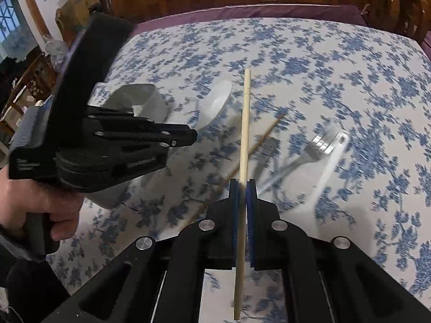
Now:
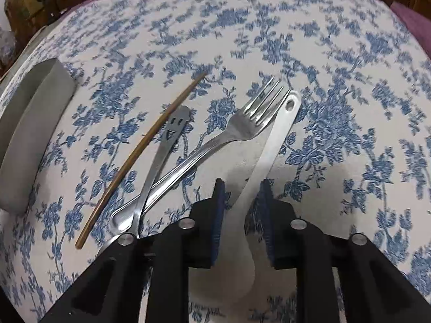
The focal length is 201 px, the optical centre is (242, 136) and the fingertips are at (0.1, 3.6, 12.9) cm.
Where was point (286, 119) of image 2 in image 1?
[340, 149]
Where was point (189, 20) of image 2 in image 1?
[262, 65]
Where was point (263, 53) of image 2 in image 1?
[322, 100]
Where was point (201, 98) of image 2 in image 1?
[283, 132]
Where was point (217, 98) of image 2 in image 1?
[294, 133]
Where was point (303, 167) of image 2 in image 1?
[349, 180]
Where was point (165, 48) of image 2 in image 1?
[249, 89]
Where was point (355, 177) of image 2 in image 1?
[382, 188]
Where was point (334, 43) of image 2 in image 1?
[373, 90]
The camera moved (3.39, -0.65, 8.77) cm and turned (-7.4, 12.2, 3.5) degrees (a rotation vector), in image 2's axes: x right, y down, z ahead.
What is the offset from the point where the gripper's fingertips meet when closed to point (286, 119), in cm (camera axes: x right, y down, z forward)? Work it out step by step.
Same point in image 1: (340, 149)
Lens distortion: too large to triangulate
Depth by eye ≈ 16.3 cm
Right of the camera = (x - centre x) * depth / focal length = (286 - 242) * 16.3 / 201 = 3.6 cm
Down from the camera = (y - centre y) * depth / focal length = (119 - 136) * 16.3 / 201 = -1.4 cm
From the fingertips = (right, down, depth) - fingertips = (3.6, -1.4, 16.3) - (0.1, 3.6, 12.9) = (3.5, -5.0, 3.4) cm
Between the fingers? no
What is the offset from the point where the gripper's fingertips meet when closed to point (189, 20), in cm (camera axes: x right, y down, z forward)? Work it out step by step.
Same point in image 1: (262, 65)
Lens distortion: too large to triangulate
Depth by eye ≈ 26.1 cm
Right of the camera ≈ -8.1 cm
Down from the camera ≈ -17.7 cm
From the fingertips = (right, down, depth) - fingertips = (-8.1, -17.7, 26.1) - (0.1, 3.6, 12.9) = (-8.2, -21.3, 13.2) cm
Between the fingers? no
